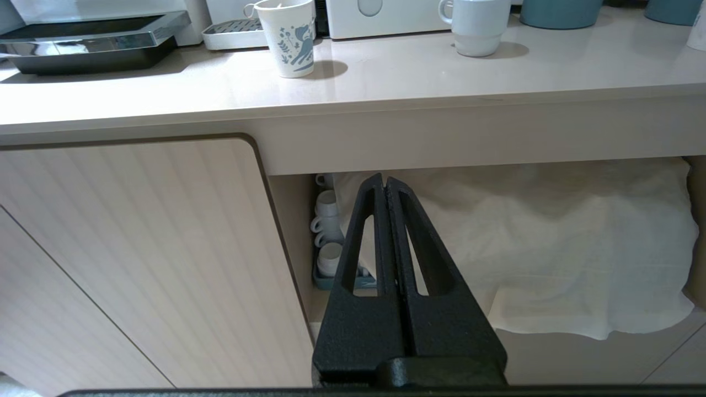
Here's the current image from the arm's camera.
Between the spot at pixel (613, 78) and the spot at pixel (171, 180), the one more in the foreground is the spot at pixel (613, 78).
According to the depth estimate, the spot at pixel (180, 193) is 523 millimetres from the camera.
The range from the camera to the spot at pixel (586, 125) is 455 millimetres.
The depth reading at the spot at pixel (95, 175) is 507 millimetres.
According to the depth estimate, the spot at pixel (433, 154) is 486 millimetres from the camera.
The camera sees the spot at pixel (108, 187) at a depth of 522 millimetres.
